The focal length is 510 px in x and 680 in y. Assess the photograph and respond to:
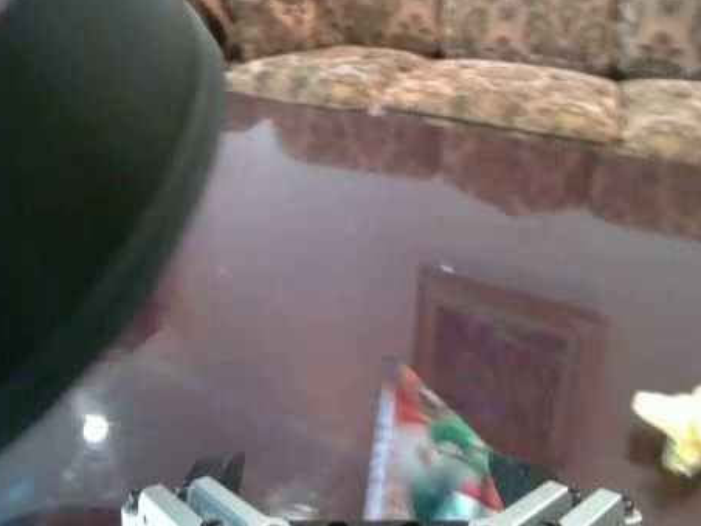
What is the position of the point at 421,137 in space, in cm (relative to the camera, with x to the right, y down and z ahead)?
(12.1, -16.1, 88.2)

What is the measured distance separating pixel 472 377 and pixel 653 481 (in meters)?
0.122

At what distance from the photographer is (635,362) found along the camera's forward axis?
0.387 m

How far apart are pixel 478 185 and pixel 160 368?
47.7cm

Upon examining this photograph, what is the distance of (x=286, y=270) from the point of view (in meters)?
0.492

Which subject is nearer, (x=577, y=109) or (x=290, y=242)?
(x=290, y=242)

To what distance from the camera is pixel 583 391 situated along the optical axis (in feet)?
1.178

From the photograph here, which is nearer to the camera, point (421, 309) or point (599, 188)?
point (421, 309)

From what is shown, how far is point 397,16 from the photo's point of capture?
1.770 meters

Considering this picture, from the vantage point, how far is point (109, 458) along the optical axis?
30.4 centimetres

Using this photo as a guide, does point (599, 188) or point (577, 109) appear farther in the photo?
point (577, 109)

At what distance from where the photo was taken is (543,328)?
16.61 inches

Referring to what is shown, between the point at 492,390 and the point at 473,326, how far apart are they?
7.1 cm

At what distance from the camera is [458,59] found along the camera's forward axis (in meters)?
1.700

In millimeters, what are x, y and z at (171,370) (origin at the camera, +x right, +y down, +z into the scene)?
(-134, 60, 370)

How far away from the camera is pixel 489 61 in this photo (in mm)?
1640

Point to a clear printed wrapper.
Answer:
(444, 461)

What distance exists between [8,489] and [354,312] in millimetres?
264
